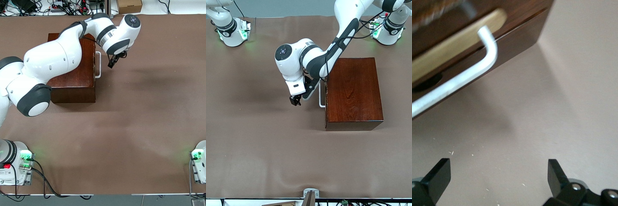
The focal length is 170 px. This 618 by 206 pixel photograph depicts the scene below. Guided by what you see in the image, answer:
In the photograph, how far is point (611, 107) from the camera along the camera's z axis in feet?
0.992

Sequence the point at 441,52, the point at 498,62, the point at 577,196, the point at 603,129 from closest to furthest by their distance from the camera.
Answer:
the point at 577,196 → the point at 441,52 → the point at 498,62 → the point at 603,129

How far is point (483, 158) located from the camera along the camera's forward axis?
287 millimetres

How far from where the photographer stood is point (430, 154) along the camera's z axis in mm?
284

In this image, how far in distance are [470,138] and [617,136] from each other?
26.0cm

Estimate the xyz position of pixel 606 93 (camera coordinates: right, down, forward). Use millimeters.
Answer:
(165, -17, 304)

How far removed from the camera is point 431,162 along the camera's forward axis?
283 mm

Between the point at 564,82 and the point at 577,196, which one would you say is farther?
the point at 564,82

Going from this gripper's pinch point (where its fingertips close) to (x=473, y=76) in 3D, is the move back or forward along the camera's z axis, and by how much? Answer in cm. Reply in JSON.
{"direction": "back", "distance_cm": 2.4}

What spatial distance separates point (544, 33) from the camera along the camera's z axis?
1.008ft

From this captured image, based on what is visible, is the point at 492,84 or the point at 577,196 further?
the point at 492,84

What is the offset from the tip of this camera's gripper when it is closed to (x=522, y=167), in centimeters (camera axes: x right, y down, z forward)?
(2.8, 4.8, 12.5)

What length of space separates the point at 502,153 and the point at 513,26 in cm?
20.3

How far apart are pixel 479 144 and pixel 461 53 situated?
17.2cm

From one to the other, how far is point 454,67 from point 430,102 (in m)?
0.068

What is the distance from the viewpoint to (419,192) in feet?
0.334

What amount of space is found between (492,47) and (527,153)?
0.207m

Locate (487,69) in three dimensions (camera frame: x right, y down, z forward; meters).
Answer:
(-0.024, -0.029, 0.143)

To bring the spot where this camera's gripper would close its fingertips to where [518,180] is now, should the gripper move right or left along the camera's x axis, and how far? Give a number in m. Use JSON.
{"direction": "right", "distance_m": 0.022}

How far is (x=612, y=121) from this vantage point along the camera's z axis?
0.301m

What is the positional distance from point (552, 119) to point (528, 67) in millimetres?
102

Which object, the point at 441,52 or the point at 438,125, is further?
the point at 438,125

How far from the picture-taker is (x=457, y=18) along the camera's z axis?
0.378ft

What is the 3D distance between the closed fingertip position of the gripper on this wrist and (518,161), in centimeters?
13.4

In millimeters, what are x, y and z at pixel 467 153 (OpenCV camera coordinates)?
(-83, 88, 287)

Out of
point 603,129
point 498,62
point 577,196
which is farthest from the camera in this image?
point 603,129

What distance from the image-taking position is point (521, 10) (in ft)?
0.524
